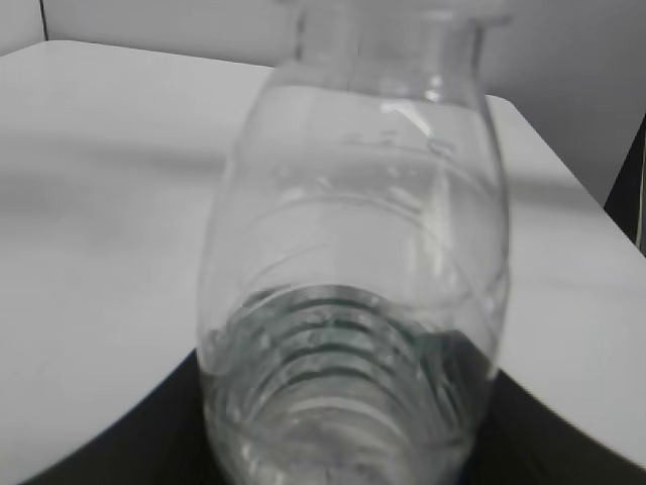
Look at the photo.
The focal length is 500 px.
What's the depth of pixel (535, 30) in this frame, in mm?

634

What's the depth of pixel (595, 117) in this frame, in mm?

687

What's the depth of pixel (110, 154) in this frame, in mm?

397

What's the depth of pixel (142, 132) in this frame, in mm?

441

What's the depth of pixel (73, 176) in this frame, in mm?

359

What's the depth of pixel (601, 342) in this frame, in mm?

260

